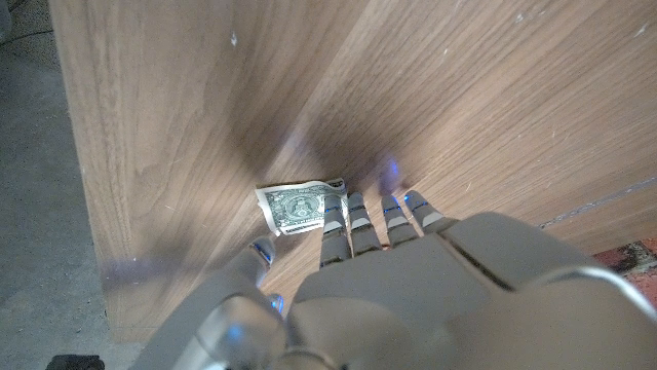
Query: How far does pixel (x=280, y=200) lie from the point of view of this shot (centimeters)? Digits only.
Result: 16.0
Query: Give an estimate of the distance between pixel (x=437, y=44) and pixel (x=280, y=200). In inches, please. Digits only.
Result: 4.7
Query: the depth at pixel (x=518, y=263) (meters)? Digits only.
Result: 0.053
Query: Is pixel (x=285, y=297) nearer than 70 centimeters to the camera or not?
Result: yes
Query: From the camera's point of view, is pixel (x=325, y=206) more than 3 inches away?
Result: yes
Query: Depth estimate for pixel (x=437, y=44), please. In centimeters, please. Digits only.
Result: 9.8
